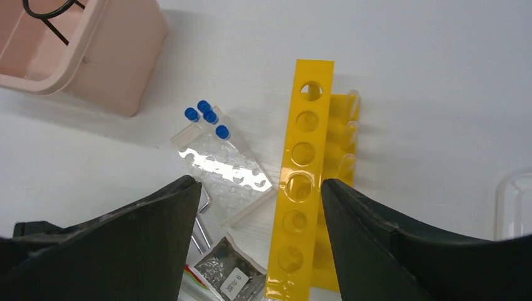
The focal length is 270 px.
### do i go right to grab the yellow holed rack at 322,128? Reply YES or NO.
YES

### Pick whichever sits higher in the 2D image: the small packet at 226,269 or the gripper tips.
The gripper tips are higher in the 2D image.

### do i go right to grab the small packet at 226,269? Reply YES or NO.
NO

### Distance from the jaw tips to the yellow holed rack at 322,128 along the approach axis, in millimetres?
98 millimetres more.

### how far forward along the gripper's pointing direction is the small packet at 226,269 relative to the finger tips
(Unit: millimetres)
Something like 12 millimetres.

